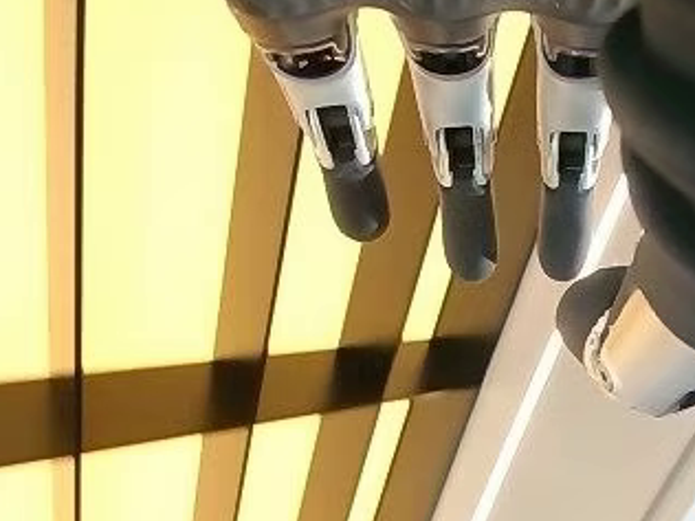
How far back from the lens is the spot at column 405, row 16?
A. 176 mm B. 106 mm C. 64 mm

B.

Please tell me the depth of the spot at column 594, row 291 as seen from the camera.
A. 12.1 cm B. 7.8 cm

A.

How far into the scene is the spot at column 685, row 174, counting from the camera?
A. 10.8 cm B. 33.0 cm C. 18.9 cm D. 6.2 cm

D.

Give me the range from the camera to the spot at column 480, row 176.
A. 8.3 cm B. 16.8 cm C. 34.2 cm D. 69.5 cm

B.

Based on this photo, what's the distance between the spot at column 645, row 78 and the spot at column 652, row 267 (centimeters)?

2.7 cm

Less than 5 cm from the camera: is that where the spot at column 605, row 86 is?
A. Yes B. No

B.

